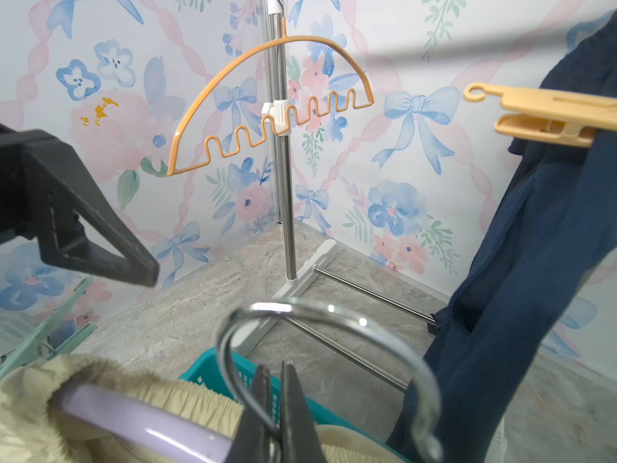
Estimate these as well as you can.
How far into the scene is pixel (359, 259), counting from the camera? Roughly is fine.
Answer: 751 mm
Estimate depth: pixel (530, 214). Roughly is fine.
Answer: 200 mm
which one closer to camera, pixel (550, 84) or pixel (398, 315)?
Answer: pixel (550, 84)
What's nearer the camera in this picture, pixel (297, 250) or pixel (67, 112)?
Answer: pixel (67, 112)
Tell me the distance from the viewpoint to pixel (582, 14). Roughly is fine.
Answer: 388 mm
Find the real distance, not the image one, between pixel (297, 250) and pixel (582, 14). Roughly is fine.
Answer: 645 mm
